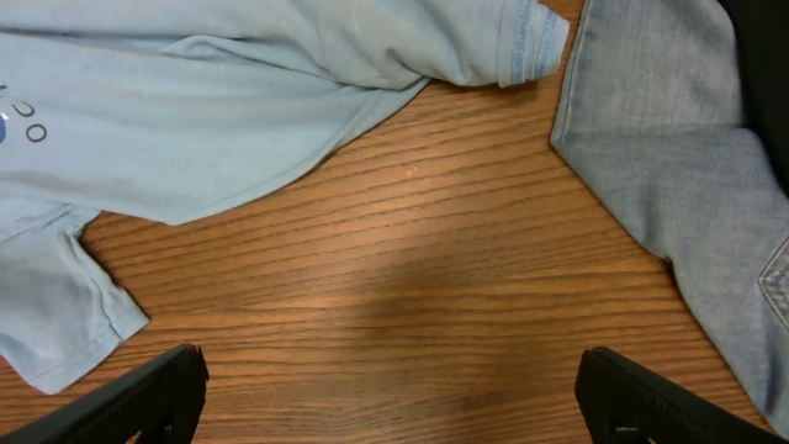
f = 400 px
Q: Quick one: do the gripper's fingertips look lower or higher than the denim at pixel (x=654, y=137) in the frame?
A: The gripper's fingertips are lower in the frame.
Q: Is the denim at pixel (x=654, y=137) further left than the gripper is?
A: no
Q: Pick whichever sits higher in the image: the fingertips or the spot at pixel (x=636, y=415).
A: The fingertips are higher in the image.
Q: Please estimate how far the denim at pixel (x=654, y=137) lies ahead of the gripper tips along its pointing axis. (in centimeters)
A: The gripper's remaining advance to be level with the denim at pixel (x=654, y=137) is 19 cm.
